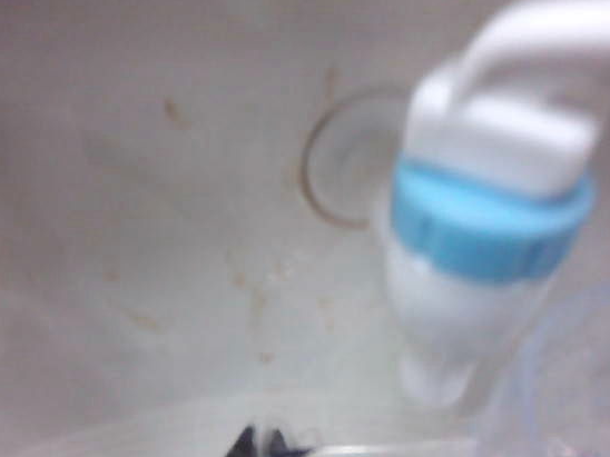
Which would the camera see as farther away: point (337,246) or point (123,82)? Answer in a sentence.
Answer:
Point (337,246), it's more distant.
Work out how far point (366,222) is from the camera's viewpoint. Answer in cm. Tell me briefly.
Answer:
12.5 cm or so.
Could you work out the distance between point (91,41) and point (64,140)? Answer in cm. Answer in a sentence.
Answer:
The distance is about 2.0 cm.
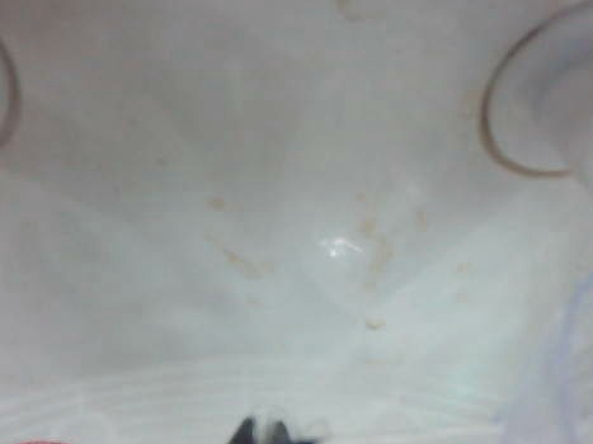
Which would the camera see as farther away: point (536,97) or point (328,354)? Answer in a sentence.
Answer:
Point (328,354), it's more distant.
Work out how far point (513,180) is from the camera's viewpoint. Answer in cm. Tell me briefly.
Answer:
10.6 cm or so.
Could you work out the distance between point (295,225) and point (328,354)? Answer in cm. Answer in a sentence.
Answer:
The distance is about 4.5 cm.
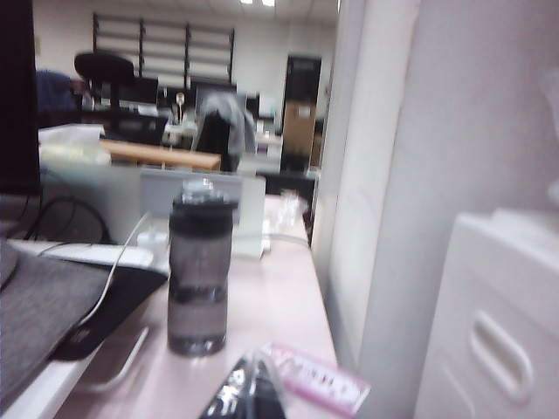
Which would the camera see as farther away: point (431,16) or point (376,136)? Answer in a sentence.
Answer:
Point (376,136), it's more distant.
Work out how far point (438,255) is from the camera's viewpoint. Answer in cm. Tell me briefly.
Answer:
45.6 cm or so.
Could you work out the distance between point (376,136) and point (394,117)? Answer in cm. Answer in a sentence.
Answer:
The distance is about 7.4 cm.
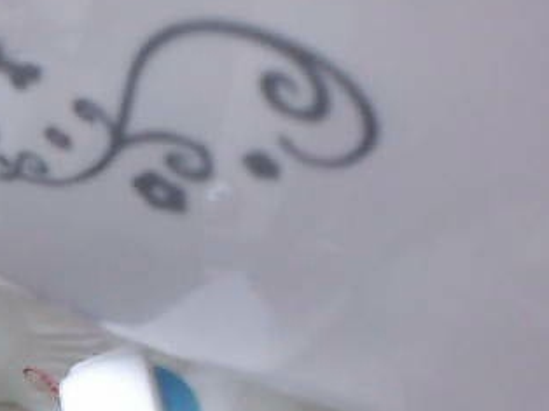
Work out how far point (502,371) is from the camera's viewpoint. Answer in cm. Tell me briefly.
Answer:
8.0 cm or so.
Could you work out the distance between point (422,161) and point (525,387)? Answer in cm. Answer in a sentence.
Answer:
The distance is about 3.0 cm.
